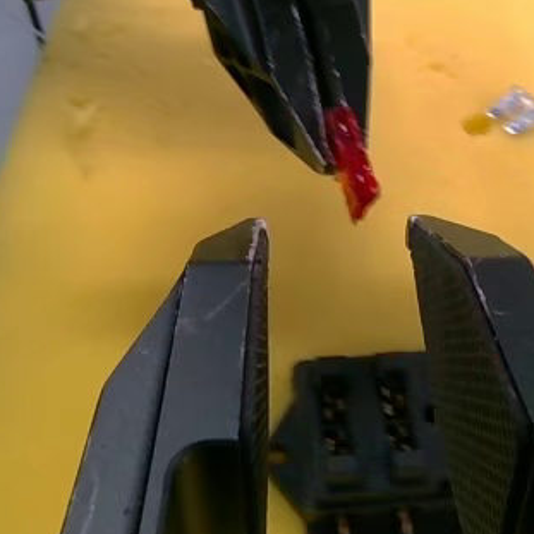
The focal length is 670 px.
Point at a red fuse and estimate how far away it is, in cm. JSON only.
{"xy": [342, 129], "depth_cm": 12.4}
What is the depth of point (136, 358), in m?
0.069
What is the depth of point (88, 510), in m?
0.057
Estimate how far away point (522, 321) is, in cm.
7.0
